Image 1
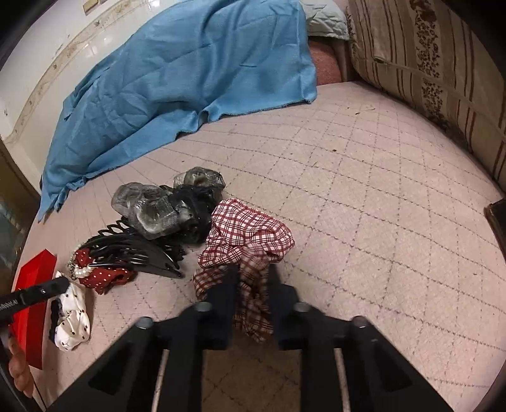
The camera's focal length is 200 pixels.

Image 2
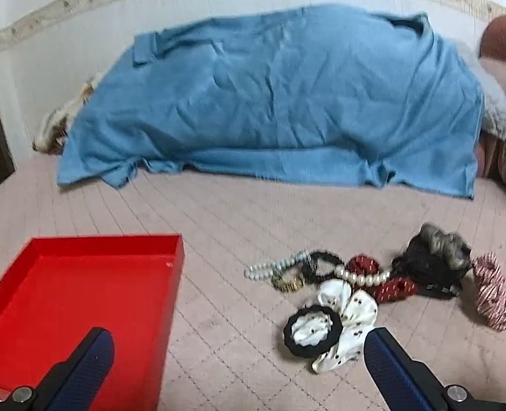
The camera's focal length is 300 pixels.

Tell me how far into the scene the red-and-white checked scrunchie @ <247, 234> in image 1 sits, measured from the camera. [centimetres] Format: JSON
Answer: {"answer_cm": 11.9}
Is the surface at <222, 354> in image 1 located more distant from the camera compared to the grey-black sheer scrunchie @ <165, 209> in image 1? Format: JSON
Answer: {"answer": false}
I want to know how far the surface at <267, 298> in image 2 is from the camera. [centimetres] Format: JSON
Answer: {"answer_cm": 30.4}
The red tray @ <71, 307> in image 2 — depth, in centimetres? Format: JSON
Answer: {"answer_cm": 27.2}
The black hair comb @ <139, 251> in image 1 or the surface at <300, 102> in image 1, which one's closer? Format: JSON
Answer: {"answer": "black hair comb @ <139, 251> in image 1"}
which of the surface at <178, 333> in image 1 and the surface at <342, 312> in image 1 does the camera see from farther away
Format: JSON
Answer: {"answer": "surface at <342, 312> in image 1"}
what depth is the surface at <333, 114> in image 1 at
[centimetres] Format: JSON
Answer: {"answer_cm": 24.7}
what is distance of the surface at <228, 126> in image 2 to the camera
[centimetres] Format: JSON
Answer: {"answer_cm": 57.2}
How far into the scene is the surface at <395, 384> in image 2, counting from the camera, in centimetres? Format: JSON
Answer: {"answer_cm": 7.2}
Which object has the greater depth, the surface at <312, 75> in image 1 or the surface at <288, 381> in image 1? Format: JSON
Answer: {"answer": "surface at <312, 75> in image 1"}
